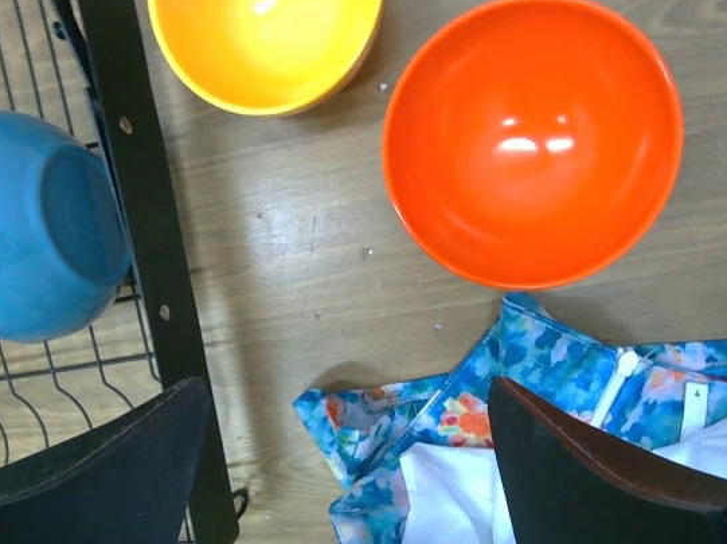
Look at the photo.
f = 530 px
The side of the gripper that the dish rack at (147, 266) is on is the left.
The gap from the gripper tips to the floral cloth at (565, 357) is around 13.8 centimeters.
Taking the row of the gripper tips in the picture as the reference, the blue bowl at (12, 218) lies above it.
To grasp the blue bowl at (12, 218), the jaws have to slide left.
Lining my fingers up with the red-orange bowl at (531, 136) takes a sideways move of 8.4 centimeters to the right.
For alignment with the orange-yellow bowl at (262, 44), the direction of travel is left.
